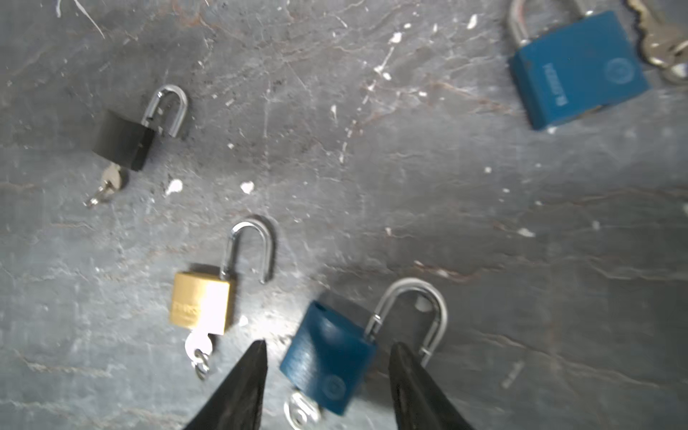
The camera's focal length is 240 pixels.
If the robot picked up the key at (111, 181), which horizontal direction would it need to carry it to reach the blue padlock at (577, 72)?

right

Would the fingertips undershoot the level of the key were the gripper moved 0.2 meters forward along its axis? Yes or no?

no

To end up at the blue padlock at (577, 72), should the brass padlock at (201, 306) be nudged left or right?

right

Should the gripper move down or up in the image if it needs to back off from the key?

down

The blue padlock at (577, 72) doesn't move, so does the key have to travel farther from the camera or closer to the camera to get to it?

closer

Picture-wise, does getting the key to the brass padlock at (201, 306) require moving it down or up?

down

Should the gripper move up or down in the image if it needs to get closer to the blue padlock at (577, 72)?

up

